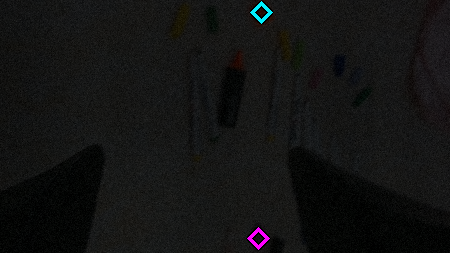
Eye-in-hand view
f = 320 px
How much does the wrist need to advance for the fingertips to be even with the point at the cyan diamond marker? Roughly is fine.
11 in
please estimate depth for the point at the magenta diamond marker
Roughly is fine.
16 in
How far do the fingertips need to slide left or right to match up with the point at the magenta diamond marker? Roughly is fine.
Right 3 in
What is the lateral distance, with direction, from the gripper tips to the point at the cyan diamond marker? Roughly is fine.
Right 3 in
